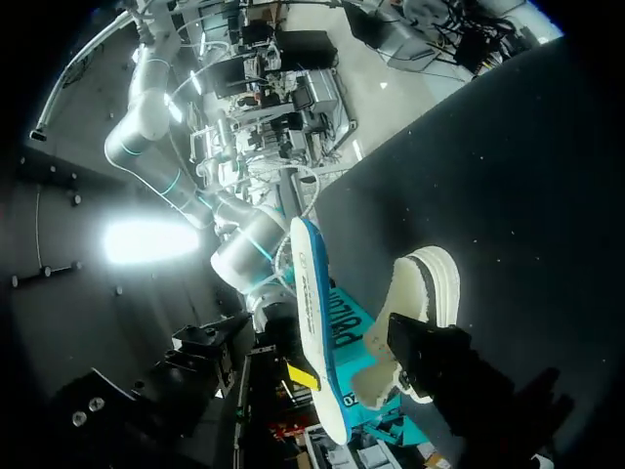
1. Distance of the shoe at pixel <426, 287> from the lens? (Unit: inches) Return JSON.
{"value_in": 7.4}
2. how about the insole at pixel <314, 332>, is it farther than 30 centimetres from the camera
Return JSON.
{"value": false}
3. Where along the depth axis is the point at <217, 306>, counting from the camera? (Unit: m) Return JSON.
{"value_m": 4.720}
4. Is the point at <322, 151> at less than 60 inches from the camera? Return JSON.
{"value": false}
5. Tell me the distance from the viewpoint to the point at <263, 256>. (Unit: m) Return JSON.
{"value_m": 0.387}
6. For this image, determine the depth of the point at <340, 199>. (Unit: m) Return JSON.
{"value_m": 0.489}
